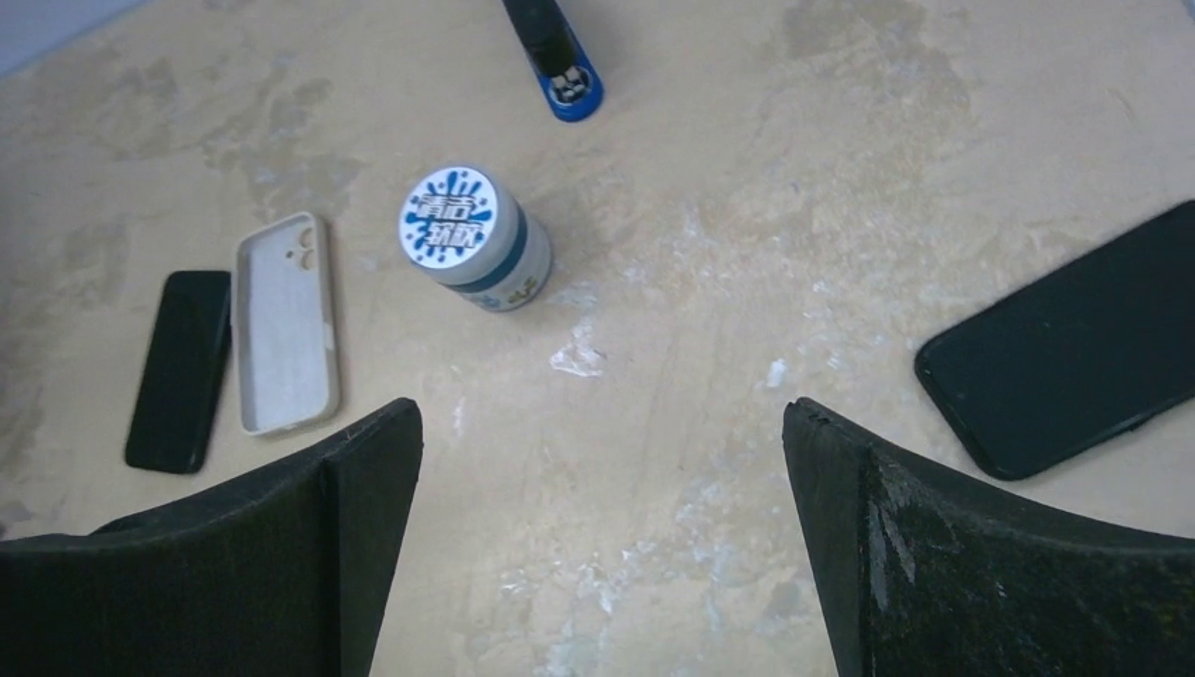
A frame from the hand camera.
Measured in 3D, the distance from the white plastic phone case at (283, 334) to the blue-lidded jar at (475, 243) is 8 in.
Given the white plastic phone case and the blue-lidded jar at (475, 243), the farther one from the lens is the white plastic phone case.
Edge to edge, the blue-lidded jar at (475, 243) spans 2 in.
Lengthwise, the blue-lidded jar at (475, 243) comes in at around 3 in.
